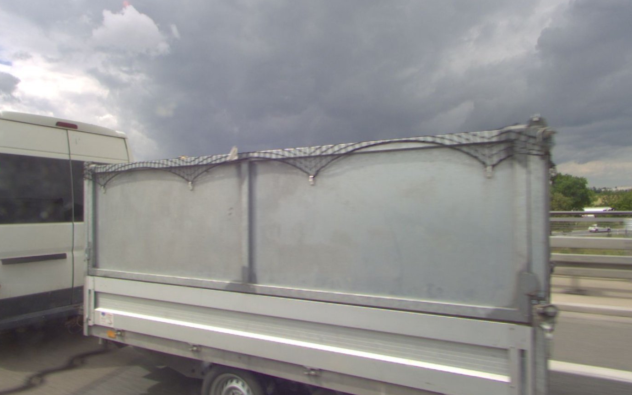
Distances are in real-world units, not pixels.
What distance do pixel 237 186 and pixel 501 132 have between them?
1.44 metres

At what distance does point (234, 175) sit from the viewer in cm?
271

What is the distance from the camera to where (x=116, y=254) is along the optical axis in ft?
14.9

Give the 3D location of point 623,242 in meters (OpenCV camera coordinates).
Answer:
(1.19, 0.17, 1.87)

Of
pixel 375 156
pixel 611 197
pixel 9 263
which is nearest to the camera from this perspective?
pixel 611 197

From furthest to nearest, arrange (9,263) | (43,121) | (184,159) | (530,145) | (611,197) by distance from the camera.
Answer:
(43,121) > (9,263) > (184,159) > (530,145) > (611,197)

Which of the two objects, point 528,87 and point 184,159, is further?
point 184,159

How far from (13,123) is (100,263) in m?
1.52

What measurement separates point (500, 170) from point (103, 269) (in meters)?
3.88

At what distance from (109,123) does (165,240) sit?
7.52 ft

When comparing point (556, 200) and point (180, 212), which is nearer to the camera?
point (556, 200)

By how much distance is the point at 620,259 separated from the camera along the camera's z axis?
6.15 ft

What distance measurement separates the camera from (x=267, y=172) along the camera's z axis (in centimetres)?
257

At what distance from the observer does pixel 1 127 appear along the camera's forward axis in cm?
381

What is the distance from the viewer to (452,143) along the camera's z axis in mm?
2121

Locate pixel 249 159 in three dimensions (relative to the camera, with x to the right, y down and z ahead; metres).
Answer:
(-0.40, -0.22, 2.63)

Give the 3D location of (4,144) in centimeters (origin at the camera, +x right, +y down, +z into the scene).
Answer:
(-275, -45, 373)

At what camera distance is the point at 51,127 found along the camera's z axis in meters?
3.99

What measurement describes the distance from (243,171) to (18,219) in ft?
6.73

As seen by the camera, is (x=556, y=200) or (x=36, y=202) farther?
(x=36, y=202)

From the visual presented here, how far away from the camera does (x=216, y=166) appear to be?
109 inches

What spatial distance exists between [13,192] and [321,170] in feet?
9.39

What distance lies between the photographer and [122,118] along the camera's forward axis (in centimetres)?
476
